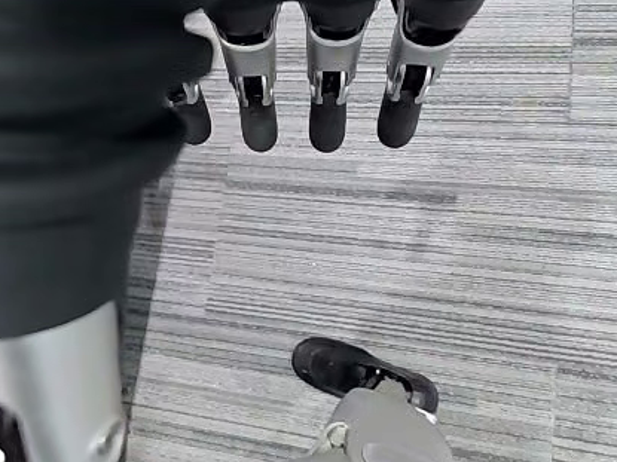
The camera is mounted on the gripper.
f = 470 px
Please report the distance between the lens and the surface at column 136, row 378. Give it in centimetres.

64.6cm

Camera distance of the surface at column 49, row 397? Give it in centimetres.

6.7cm

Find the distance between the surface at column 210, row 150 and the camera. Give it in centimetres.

69.8cm

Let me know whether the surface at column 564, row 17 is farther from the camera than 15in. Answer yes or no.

Yes

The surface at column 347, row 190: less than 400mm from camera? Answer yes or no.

No

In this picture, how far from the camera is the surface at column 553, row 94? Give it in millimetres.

634mm

